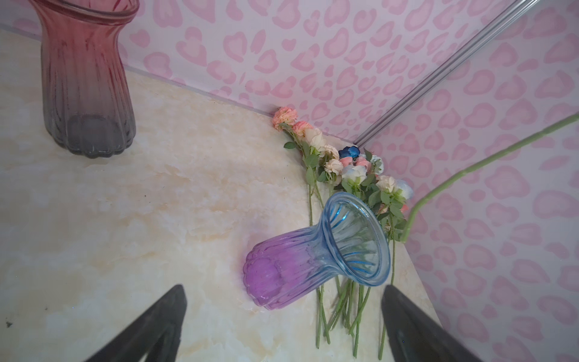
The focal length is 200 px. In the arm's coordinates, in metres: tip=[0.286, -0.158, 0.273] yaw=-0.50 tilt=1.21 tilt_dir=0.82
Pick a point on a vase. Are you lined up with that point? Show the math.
Vase: at (290, 263)
Going straight down, the gripper lands at: (170, 335)
Offset right in the image ≈ 0.108 m
Offset up in the image ≈ 0.070 m
Image right, in the arm's axes = (cos(yaw), sin(yaw)) = (cos(-0.50), sin(-0.50)) = (0.878, -0.479)
Image up, in the arm's axes = (-sin(yaw), cos(yaw)) = (0.479, 0.878)
Move = offset right * image right + offset up * image up = 0.108 * (0.878, -0.479) + 0.070 * (0.479, 0.878) = (0.128, 0.010) m
New position = tip + move = (0.286, -0.158) + (0.128, 0.010) = (0.414, -0.148) m
Length of the move = sqrt(0.128^2 + 0.010^2) = 0.128 m
Lined up (within 0.02 m)? 0.128 >= 0.02, so no
